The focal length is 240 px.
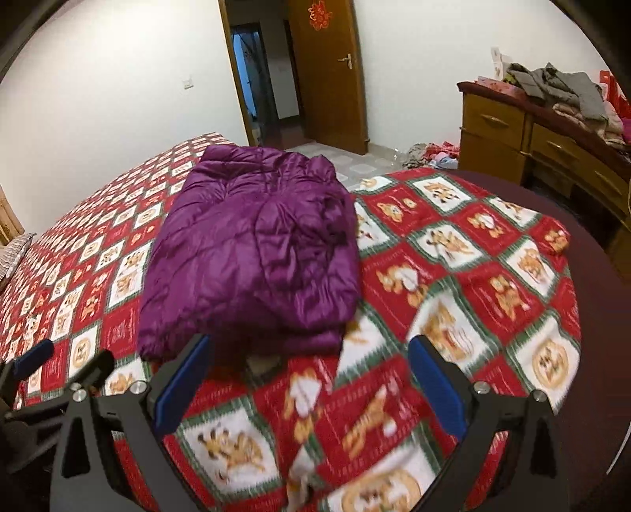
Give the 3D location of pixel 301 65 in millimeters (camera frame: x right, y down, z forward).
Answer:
(-90, -2144, 1878)

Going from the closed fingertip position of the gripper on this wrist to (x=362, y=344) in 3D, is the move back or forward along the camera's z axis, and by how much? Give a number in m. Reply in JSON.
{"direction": "forward", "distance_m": 0.065}

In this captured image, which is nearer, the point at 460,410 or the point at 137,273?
the point at 460,410

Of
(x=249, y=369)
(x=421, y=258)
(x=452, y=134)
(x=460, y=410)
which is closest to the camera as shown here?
(x=460, y=410)

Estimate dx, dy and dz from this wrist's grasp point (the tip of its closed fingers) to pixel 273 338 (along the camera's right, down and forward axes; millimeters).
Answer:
(-31, 22, 67)

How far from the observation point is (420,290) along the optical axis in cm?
23.2

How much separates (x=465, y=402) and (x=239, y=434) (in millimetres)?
201

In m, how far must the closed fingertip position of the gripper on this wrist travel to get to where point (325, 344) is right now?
0.067

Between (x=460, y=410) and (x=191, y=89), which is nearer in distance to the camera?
(x=460, y=410)

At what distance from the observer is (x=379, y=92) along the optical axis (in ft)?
4.930

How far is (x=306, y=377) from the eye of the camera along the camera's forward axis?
0.604 ft

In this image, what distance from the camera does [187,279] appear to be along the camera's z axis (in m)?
0.200

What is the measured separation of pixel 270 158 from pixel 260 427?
1.153ft

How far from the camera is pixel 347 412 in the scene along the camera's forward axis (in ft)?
0.488

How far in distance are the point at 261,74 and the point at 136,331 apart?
3.689 metres

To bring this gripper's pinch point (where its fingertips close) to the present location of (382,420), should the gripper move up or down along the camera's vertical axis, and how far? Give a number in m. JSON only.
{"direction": "down", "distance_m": 0.071}

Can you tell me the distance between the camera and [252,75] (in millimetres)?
2514

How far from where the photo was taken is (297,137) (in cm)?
279.8

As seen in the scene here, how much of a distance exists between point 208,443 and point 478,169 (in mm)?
1173

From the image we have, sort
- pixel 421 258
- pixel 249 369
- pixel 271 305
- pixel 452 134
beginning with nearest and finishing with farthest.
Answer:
pixel 271 305
pixel 249 369
pixel 421 258
pixel 452 134

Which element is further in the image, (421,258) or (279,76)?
(279,76)

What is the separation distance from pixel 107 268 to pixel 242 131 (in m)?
2.038

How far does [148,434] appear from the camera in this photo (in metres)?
0.046

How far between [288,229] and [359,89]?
2061 mm

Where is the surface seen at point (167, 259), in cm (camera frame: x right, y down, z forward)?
(-16.6, -1.0, 24.6)

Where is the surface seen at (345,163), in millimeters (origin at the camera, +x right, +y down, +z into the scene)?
(309, -914, 1948)

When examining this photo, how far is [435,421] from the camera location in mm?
130
